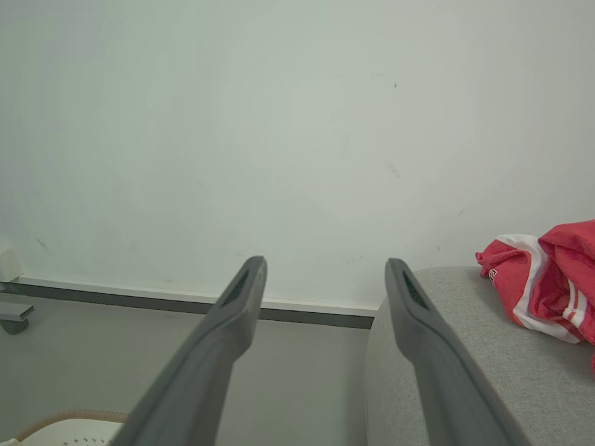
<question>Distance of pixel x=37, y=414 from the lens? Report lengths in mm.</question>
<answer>580 millimeters.</answer>
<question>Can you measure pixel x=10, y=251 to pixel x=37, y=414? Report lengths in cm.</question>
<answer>50.4 centimeters.</answer>
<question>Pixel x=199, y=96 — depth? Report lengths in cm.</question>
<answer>64.9 centimeters.</answer>
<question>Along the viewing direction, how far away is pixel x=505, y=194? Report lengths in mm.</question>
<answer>606 millimeters.</answer>
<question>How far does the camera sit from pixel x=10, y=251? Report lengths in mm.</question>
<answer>875 millimeters.</answer>
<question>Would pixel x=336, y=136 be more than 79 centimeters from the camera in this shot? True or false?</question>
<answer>False.</answer>
